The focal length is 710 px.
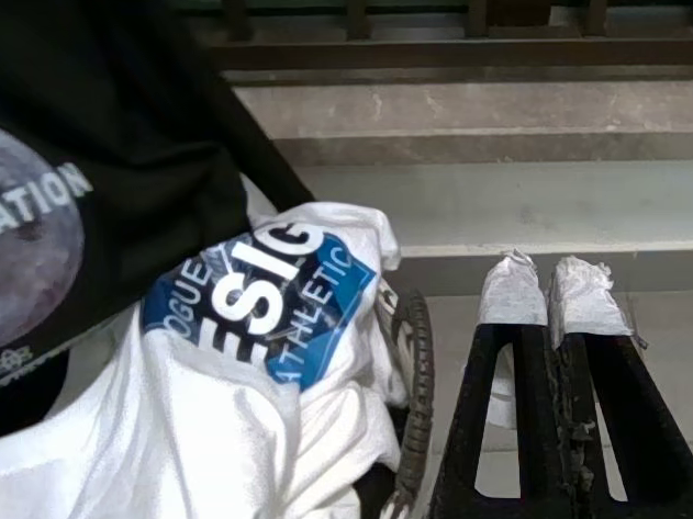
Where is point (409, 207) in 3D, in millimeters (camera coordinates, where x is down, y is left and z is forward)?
(-65, -80, 887)

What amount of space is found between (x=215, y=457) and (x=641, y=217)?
25.99 inches

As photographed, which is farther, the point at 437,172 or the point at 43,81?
the point at 437,172

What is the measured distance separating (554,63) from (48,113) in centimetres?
54.1

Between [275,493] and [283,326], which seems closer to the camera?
[275,493]

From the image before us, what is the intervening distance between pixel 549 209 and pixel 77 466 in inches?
24.13

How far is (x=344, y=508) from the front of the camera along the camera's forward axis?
0.392 m

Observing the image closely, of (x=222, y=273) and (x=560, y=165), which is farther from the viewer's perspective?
(x=560, y=165)

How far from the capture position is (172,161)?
51.5 cm

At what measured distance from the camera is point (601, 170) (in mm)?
818

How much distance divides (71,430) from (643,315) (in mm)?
710

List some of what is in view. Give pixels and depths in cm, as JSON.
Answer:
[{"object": "white T-shirt", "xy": [142, 481], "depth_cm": 40.6}, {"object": "laundry basket", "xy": [415, 370], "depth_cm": 48.0}]

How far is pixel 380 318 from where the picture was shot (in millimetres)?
507

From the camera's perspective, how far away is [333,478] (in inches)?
15.77

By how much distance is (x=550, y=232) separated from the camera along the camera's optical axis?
892mm

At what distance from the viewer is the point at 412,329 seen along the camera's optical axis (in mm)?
498

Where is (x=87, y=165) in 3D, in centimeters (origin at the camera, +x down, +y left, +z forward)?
(-5.7, 15.3, 47.5)

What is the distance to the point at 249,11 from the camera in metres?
0.844
